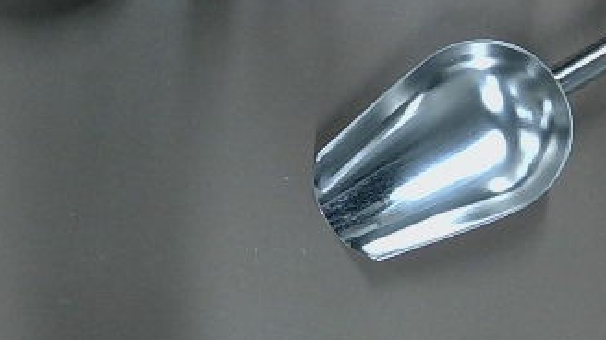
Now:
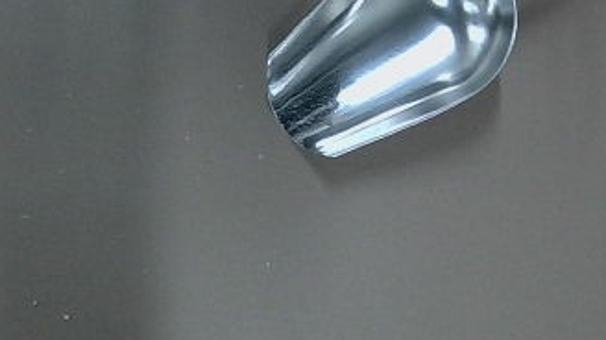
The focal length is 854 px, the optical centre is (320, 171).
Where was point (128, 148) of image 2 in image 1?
[171, 236]
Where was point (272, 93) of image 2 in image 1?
[320, 190]
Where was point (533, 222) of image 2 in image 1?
[575, 330]
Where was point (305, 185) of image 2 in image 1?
[348, 282]
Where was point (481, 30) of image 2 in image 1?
[534, 138]
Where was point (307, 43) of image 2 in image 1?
[359, 140]
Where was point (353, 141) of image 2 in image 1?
[400, 244]
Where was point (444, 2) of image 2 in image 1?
[498, 107]
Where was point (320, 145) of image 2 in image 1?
[367, 247]
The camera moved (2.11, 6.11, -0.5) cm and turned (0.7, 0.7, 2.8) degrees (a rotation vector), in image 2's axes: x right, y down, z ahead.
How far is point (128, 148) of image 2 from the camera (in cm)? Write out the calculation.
In image 1: (171, 236)
Lens distortion: small
Corrected for the turn = (171, 236) rotated by (-0.7, -0.7, -2.8) degrees = (164, 254)
Parallax in y = 254 - 148 = 106 px
Pixels from centre = 254 - 171 = 83 px
Depth = (focal length * move down - pixels from centre * move ahead) / parallax = (854 * 6.11 - 83 * (-0.5)) / 106 = (5217.94 - (-41.5)) / 106 = 5259.44 / 106 = 49.6 cm
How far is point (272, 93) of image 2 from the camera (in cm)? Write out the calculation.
In image 1: (320, 190)
Lens distortion: small
Corrected for the turn = (320, 190) rotated by (-0.7, -0.7, -2.8) degrees = (311, 201)
Parallax in y = 201 - 93 = 108 px
Pixels from centre = 201 - 171 = 30 px
Depth = (focal length * move down - pixels from centre * move ahead) / parallax = (854 * 6.11 - 30 * (-0.5)) / 108 = (5217.94 - (-15)) / 108 = 5232.94 / 108 = 48.5 cm
